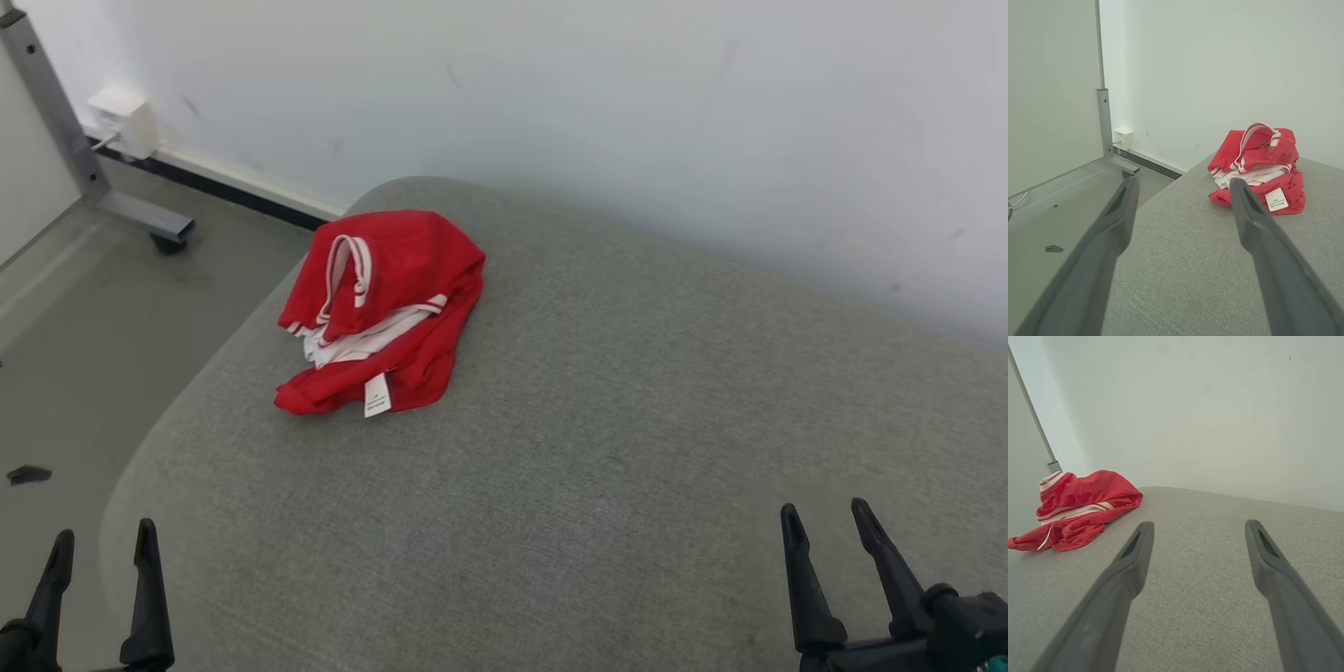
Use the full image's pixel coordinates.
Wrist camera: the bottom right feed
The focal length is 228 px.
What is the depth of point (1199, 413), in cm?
63.0
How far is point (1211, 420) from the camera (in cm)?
61.7
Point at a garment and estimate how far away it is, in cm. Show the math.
Location: (1081, 500)
Opposite edges: (1015, 549), (1117, 473)
Size in the image = sqrt((1117 - 1015)^2 + (549 - 473)^2) = 127 px
Actual size ≈ 22.0 cm
Depth = focal length * actual size / size in the image = 228 * 22.0 / 127 = 39.5 cm
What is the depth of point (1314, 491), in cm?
54.6
